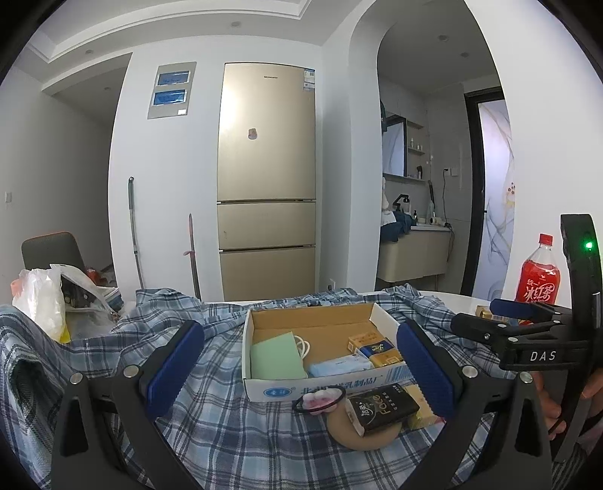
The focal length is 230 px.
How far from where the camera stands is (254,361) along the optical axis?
0.30 metres

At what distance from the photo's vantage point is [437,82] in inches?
60.66

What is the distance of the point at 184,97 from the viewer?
127.7 centimetres

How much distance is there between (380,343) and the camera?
327 millimetres

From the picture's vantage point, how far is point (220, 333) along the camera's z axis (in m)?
0.38

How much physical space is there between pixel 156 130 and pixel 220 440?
6.084ft

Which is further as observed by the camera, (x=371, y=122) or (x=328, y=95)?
(x=328, y=95)

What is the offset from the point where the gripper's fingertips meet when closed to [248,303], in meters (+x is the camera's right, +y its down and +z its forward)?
(-0.122, 0.078, 0.387)

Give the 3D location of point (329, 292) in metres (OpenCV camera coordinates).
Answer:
(0.072, 0.099, 0.594)

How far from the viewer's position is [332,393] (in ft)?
0.70

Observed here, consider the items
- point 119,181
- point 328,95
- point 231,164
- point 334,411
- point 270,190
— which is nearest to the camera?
point 334,411

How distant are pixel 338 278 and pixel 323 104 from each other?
1.40 m

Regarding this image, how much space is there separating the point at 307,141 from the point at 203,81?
1065mm

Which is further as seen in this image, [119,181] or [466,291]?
[466,291]

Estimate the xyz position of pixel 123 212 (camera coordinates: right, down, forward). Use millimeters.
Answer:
(-1330, -310, 1337)

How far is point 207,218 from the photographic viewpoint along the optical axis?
5.105 feet

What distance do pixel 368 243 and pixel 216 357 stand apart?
1331mm

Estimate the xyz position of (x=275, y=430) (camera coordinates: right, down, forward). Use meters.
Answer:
(-0.027, 0.184, 0.190)

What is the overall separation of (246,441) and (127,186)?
1.81 meters

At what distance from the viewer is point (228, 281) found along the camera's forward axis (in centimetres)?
119.1

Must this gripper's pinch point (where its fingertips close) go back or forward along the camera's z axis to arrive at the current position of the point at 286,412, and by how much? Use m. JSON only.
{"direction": "forward", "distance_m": 0.086}

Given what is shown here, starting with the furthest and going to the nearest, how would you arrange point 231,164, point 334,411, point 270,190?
point 270,190
point 231,164
point 334,411

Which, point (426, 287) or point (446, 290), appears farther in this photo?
point (426, 287)

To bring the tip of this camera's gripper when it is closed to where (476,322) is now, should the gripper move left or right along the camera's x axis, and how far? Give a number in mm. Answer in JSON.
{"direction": "right", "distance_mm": 134}

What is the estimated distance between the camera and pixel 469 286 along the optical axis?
1.74 metres

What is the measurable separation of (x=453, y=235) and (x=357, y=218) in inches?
39.79

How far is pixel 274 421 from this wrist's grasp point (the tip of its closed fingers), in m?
0.17
